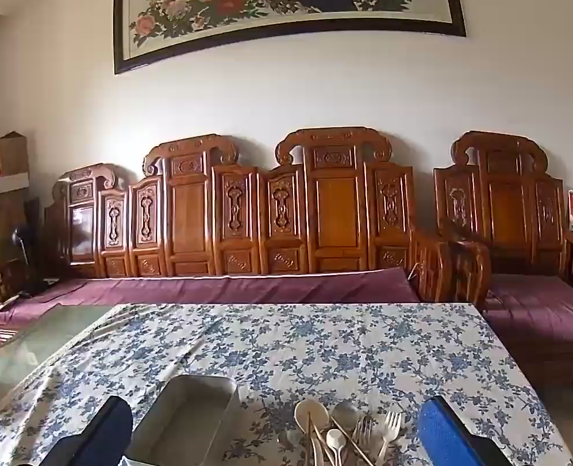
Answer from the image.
1. How distant is the surface at (295, 72) from the surface at (141, 432), in cm?
159 centimeters
2. What's the 3D distance the surface at (152, 256) to the surface at (127, 328), in cm?
90 centimeters
3. What is the distance between the camera and the surface at (127, 328), in cm?
87 centimeters
4. Checking: how far is the surface at (425, 194) from my camera right now, in cm?
156 centimeters
5. Calculate the distance from the surface at (207, 173) to the surface at (425, 194). In cm, please.
103 centimeters
